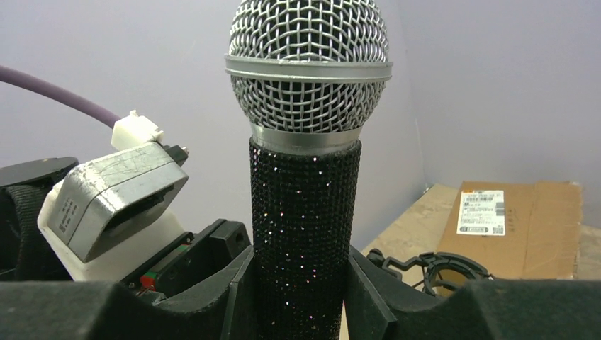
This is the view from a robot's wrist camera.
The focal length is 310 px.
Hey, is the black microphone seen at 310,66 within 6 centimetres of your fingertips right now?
No.
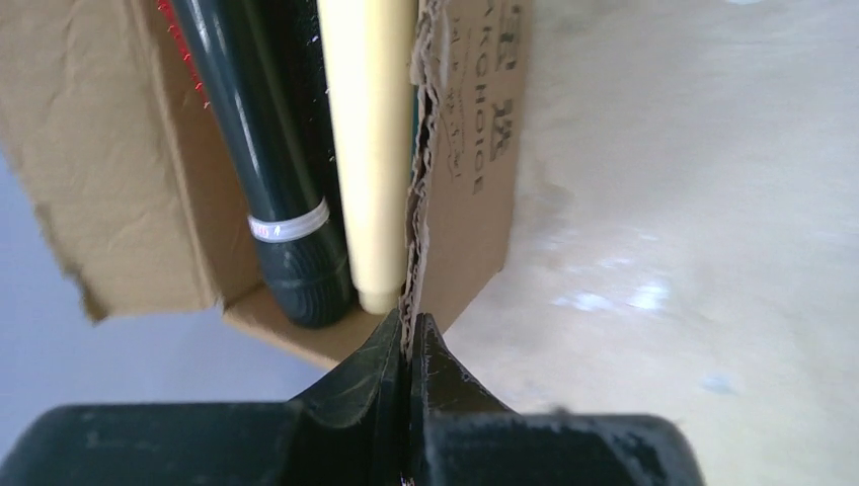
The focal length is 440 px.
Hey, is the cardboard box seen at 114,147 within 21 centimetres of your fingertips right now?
Yes.
